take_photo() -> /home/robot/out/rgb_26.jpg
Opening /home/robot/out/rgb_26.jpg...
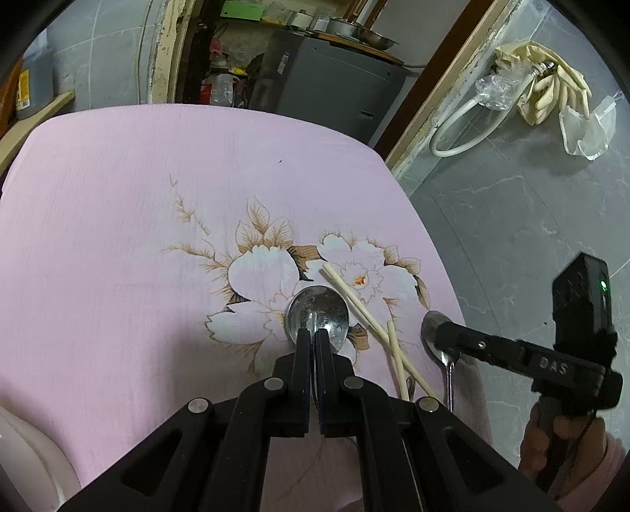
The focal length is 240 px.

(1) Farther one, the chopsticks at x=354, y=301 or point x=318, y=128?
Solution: Point x=318, y=128
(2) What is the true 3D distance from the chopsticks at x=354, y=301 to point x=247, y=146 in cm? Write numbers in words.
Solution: Eighteen centimetres
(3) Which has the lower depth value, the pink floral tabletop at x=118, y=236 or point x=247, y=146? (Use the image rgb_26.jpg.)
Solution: The pink floral tabletop at x=118, y=236
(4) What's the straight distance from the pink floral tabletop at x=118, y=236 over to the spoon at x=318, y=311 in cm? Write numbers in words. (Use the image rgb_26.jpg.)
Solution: Fifteen centimetres
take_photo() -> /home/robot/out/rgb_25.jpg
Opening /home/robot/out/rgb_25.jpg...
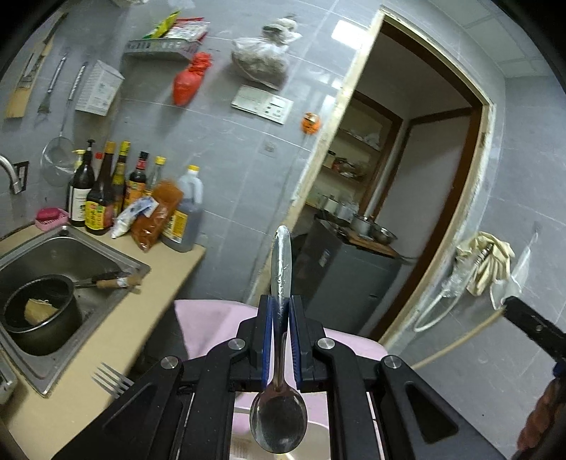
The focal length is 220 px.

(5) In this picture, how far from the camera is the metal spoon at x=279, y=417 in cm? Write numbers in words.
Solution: Nine centimetres
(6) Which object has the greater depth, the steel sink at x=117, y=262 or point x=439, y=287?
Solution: Point x=439, y=287
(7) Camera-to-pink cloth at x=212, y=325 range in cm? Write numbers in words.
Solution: Forty-one centimetres
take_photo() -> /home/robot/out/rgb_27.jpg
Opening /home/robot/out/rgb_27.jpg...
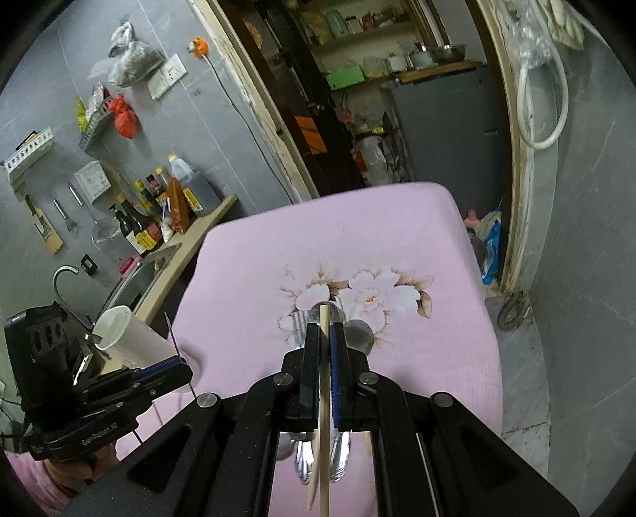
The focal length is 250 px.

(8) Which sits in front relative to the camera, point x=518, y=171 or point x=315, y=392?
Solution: Point x=315, y=392
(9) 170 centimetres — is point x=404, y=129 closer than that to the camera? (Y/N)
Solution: Y
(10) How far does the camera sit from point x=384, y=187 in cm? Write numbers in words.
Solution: Forty centimetres
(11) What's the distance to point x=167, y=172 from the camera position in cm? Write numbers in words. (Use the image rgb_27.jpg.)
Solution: Seventy-six centimetres
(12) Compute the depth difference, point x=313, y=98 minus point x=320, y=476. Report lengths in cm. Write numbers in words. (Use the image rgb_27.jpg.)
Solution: One hundred twelve centimetres
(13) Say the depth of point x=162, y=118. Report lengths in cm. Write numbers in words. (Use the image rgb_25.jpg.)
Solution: Fifty-six centimetres
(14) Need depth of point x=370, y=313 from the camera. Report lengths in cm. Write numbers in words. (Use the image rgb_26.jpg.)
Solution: Eighteen centimetres
